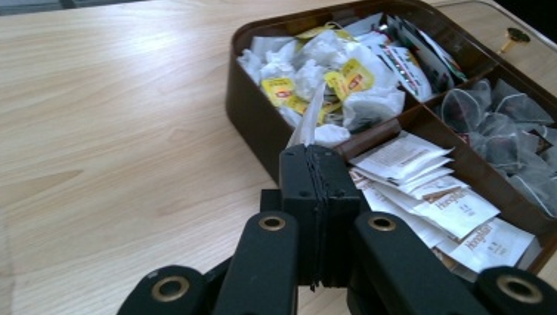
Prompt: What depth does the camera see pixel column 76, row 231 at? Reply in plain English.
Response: Roughly 20.4 cm from the viewpoint.

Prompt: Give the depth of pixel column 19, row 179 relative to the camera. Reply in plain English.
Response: 21.5 cm, roughly.

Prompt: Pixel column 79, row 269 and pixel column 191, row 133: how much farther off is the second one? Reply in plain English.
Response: Close to 7.3 cm.

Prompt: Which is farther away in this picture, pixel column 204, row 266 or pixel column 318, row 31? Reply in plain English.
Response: That's pixel column 318, row 31.

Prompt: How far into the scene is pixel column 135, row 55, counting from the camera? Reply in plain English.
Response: 30.5 cm.

